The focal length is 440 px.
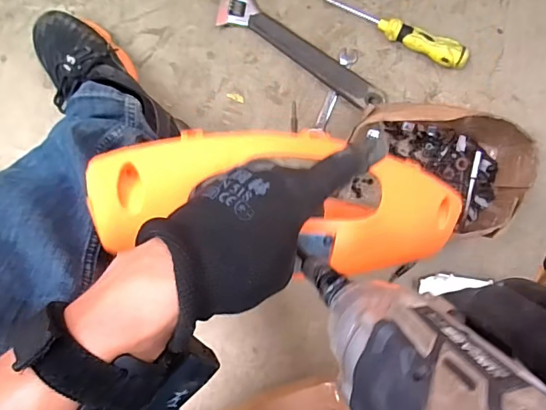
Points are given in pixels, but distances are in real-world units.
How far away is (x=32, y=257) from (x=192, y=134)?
16.1cm

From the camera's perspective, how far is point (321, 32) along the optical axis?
2.019ft

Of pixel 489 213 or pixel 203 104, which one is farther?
pixel 203 104

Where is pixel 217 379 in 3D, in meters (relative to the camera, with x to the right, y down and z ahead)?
(-0.080, 0.255, 0.620)

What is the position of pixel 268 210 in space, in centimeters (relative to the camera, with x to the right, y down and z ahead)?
(-0.2, 0.4, 23.2)

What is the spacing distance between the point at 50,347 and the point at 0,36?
645mm

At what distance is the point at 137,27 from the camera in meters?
0.65

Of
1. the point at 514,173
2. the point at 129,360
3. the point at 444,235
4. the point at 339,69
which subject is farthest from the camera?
the point at 339,69

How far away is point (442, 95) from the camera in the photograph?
0.59 metres

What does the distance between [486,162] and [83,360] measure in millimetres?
536

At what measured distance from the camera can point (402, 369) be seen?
171 mm

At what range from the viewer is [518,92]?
570 mm

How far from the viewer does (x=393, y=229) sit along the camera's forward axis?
0.35 meters

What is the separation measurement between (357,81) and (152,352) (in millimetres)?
478

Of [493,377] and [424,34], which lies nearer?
[493,377]

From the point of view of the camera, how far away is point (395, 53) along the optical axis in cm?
60.0

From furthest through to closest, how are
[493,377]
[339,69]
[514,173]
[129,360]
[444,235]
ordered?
[339,69], [514,173], [444,235], [129,360], [493,377]

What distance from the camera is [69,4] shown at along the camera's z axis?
662mm

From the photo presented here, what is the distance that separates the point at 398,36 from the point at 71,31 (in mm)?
417

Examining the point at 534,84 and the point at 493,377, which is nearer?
the point at 493,377

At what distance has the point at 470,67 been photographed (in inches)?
22.99

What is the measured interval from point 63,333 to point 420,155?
0.51m

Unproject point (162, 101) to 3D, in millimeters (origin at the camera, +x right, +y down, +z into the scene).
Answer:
(-154, -144, 651)
